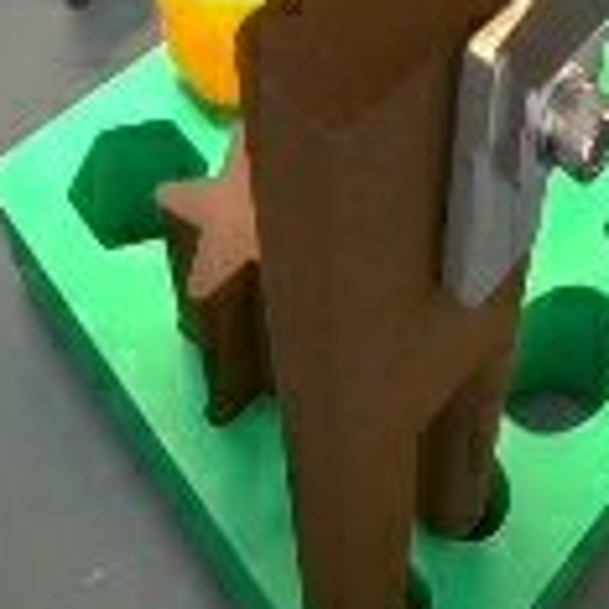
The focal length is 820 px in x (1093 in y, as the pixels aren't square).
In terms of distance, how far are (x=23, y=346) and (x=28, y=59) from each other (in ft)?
0.448

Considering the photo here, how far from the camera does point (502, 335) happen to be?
0.188m

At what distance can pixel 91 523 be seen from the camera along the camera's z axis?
31.0cm

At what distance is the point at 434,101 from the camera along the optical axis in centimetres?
12.9

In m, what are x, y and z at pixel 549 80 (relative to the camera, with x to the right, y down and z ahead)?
(0.037, -0.025, 0.121)

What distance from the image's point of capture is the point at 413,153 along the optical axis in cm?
13.2

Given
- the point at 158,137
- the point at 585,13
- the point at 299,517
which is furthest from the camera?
the point at 158,137

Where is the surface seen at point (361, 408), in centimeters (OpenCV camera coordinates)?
(1.1, 1.5, 16.0)

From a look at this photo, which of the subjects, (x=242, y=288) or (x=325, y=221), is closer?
(x=325, y=221)

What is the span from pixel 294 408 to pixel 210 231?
0.085 m

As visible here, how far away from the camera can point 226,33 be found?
300mm

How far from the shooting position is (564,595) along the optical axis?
0.937 feet

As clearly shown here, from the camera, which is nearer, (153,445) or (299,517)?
(299,517)

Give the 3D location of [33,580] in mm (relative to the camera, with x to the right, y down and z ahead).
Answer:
(-98, 75, 300)

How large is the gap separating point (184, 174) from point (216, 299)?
0.401 ft

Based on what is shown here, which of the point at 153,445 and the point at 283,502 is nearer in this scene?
the point at 283,502

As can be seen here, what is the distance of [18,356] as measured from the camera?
346 millimetres

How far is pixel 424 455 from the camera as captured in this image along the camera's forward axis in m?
0.221

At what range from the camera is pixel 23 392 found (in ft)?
1.108

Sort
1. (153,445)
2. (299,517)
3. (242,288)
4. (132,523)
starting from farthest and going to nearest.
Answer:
(132,523) > (153,445) > (242,288) > (299,517)

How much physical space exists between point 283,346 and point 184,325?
5.07 inches

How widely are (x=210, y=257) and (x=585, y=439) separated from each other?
12.8cm

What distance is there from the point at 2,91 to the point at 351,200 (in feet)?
1.112
